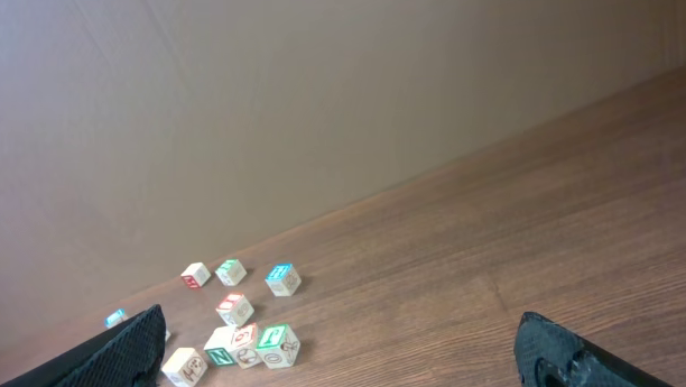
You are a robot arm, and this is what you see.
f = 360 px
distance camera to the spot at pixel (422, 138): 23.9 inches
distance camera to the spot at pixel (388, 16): 20.9 inches
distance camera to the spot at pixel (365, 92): 22.6 inches
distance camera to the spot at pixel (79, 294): 28.2 inches
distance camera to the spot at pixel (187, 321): 20.9 inches
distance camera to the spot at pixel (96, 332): 25.0 inches
